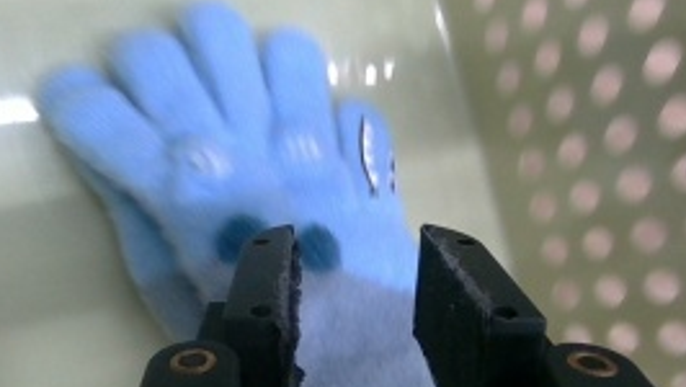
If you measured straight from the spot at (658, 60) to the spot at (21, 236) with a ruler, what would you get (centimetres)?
roughly 17.1 cm
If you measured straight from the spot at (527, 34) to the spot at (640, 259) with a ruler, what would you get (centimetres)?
roughly 7.8 cm
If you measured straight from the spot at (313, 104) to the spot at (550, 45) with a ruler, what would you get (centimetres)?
roughly 7.9 cm
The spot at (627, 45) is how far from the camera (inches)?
Around 6.4 in.
